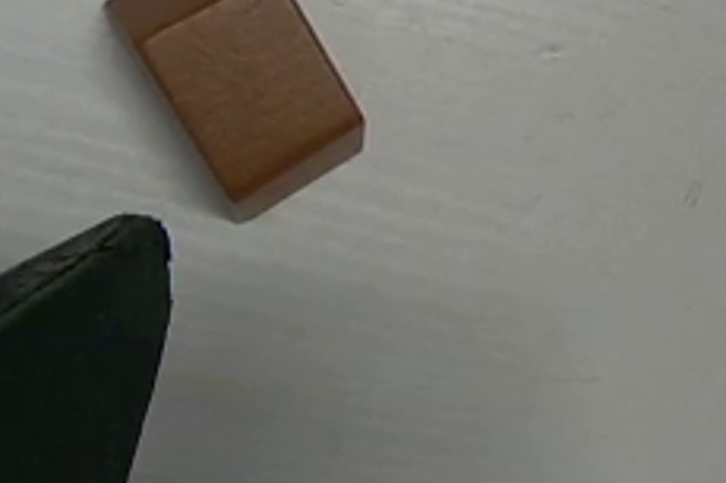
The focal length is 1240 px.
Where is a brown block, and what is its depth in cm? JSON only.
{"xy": [216, 33], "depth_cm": 22.8}
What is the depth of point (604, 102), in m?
0.28
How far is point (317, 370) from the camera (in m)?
0.26
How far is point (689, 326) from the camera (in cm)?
29.4
